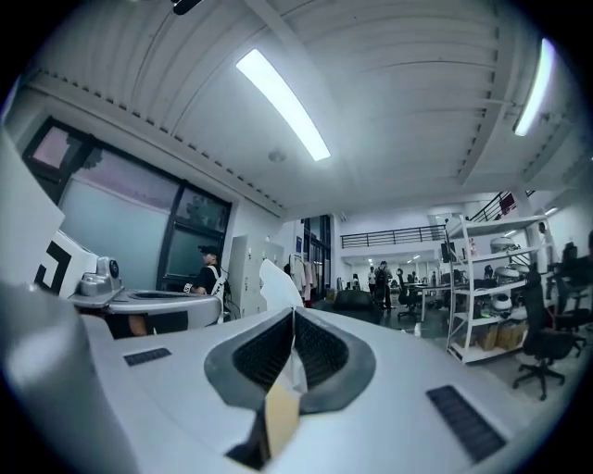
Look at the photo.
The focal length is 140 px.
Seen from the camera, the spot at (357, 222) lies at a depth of 539.3 centimetres.
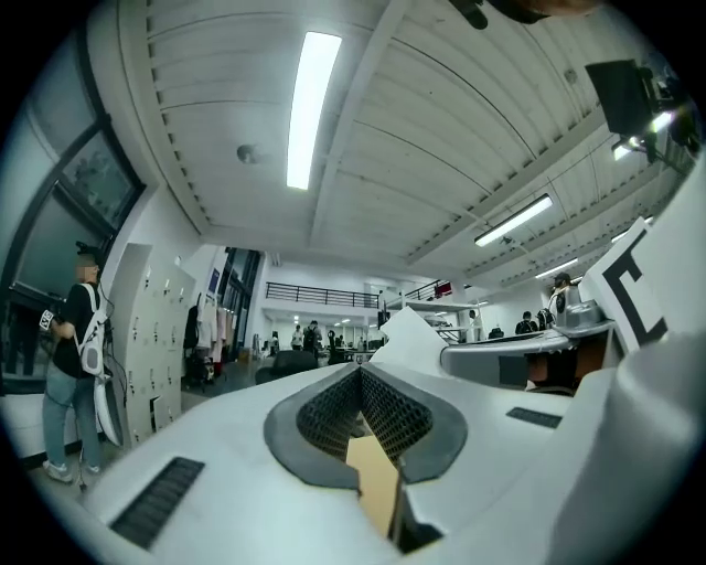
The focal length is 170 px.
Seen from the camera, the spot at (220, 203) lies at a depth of 174.4 centimetres.
